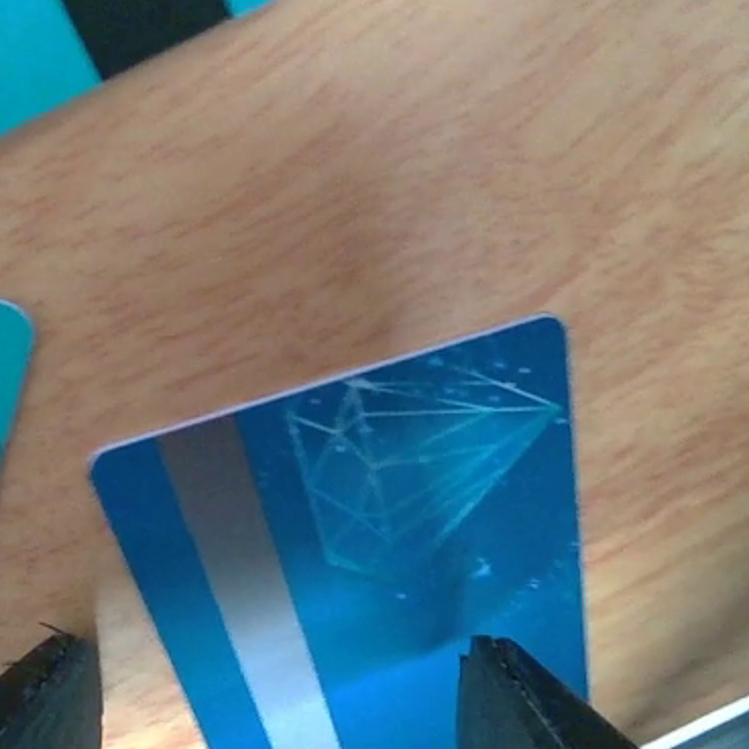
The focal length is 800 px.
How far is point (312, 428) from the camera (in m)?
0.087
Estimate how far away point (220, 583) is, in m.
0.093
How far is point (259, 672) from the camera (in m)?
0.101
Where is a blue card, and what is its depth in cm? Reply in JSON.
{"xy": [342, 589], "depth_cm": 9.7}
